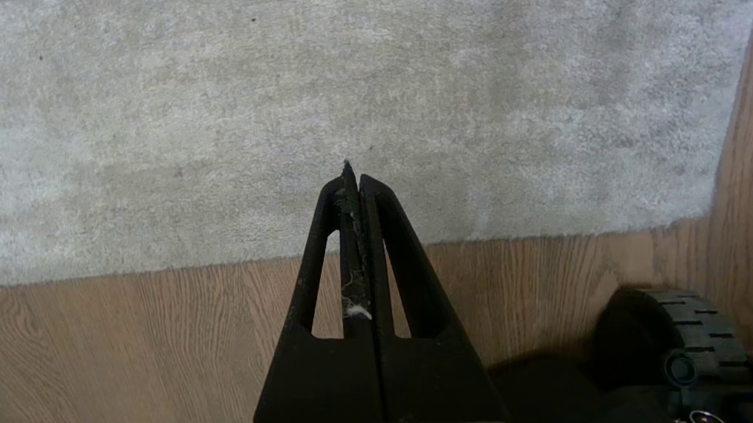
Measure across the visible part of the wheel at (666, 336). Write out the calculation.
Real span ≈ 14.0 cm
Opposite edges: (593, 339), (734, 334)
Span in the image = √((734 − 593)² + (339 − 334)²) = 141 px
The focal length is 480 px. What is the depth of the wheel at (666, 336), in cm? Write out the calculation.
Depth = focal length × real span / span in the image = 480 × 14.0 / 141 = 47.7 cm
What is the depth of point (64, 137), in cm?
47.6
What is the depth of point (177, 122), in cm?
46.3
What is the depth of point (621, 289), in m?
0.535
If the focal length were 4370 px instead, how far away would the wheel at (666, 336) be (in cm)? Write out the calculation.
Depth = focal length × real span / span in the image = 4370 × 14.0 / 141 = 433.9 cm
